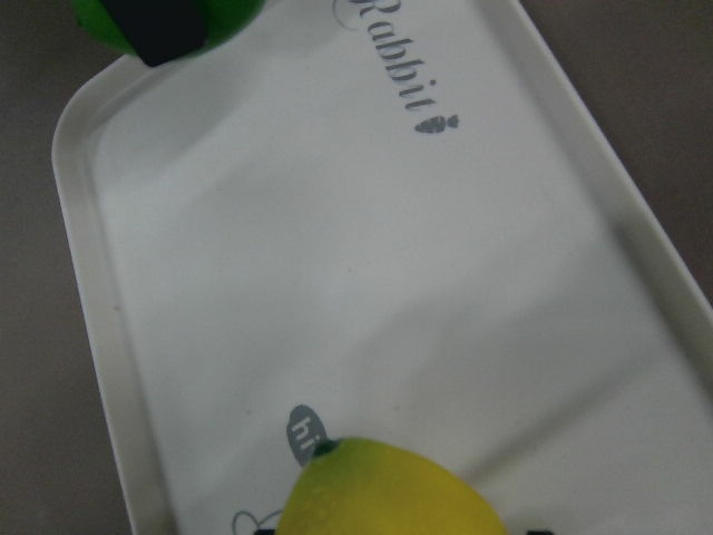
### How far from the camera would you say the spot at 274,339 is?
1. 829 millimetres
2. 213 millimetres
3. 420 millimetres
2. 213 millimetres

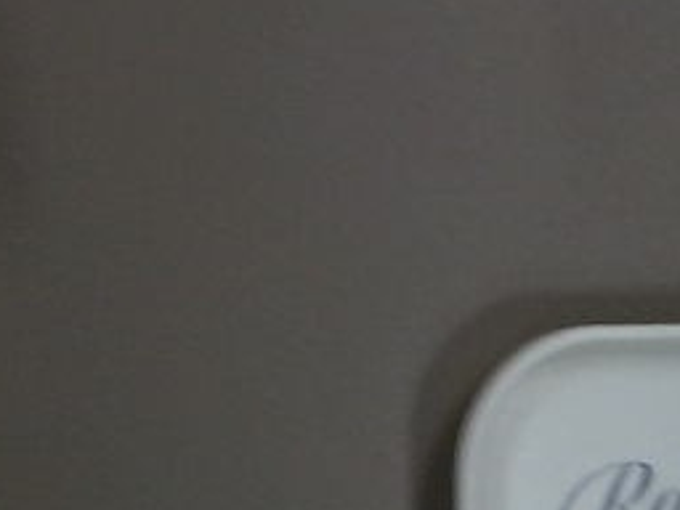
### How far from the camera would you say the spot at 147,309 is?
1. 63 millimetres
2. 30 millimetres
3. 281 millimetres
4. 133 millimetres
3. 281 millimetres

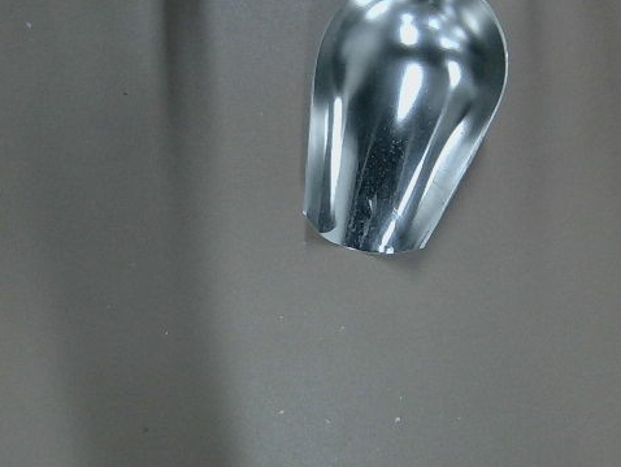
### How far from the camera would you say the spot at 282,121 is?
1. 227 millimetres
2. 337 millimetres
2. 337 millimetres

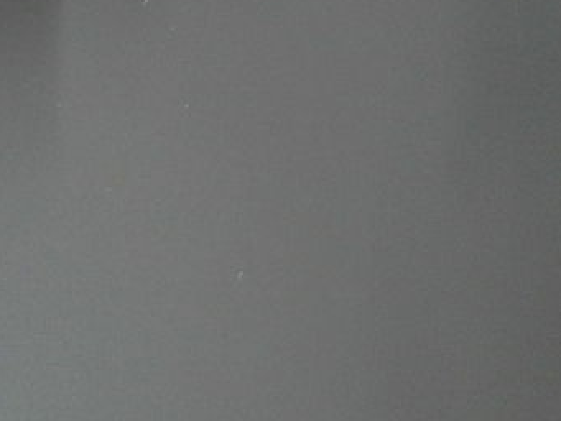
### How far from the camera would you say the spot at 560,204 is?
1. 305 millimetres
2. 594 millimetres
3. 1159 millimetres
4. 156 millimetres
1. 305 millimetres

